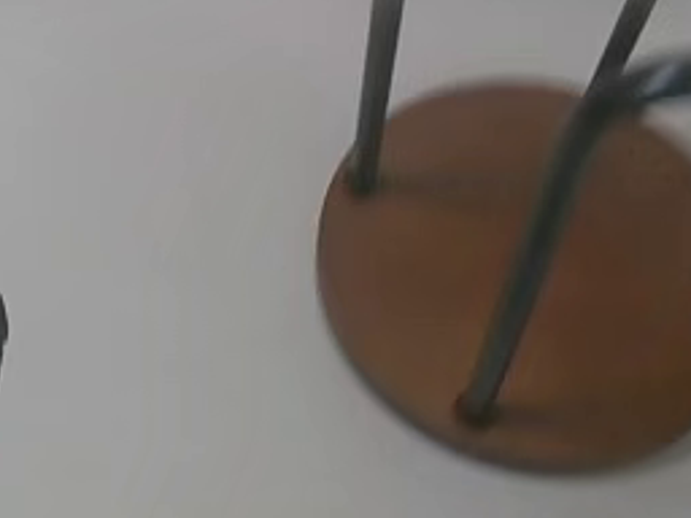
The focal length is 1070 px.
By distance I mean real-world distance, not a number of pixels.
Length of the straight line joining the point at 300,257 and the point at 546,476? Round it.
0.07 m
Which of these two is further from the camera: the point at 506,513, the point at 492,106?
The point at 492,106
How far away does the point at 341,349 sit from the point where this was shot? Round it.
0.24 m
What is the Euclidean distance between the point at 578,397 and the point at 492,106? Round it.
0.08 m
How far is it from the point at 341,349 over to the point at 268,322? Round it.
0.02 m
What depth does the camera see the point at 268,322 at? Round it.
0.25 m
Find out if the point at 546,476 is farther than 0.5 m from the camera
No
